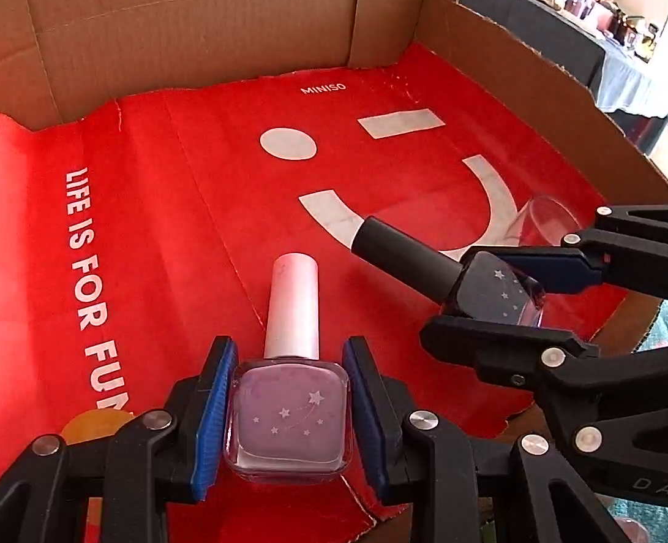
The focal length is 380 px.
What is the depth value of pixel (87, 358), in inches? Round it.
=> Approximately 4 in.
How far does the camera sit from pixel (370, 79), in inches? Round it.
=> Approximately 10 in.
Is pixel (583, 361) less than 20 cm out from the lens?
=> Yes.
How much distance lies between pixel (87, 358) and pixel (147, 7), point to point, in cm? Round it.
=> Approximately 19 cm.
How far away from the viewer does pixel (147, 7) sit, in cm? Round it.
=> Approximately 16 cm.
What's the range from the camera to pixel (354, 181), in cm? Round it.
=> Approximately 19 cm.
